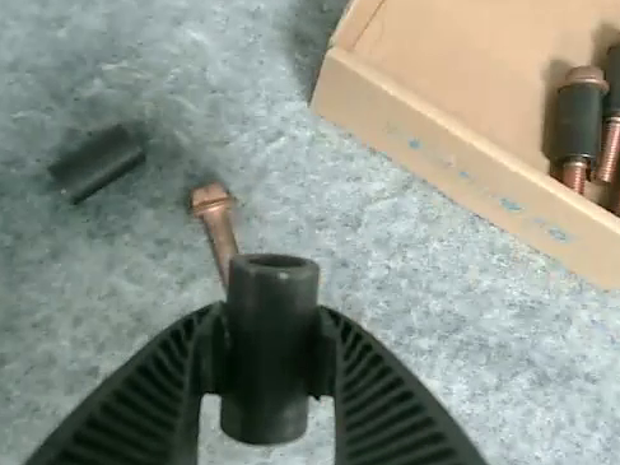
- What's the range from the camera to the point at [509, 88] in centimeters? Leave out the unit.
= 26.3
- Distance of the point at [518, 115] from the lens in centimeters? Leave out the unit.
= 26.1
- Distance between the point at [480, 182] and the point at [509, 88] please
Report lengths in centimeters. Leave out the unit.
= 6.7
